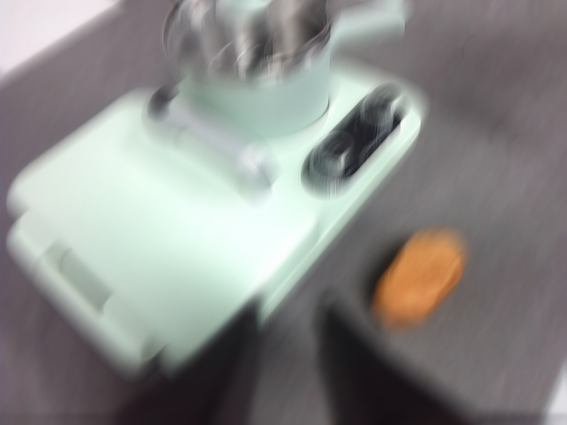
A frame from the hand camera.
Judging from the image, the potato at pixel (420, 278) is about 90 mm long.
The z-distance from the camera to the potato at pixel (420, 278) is 329 mm.
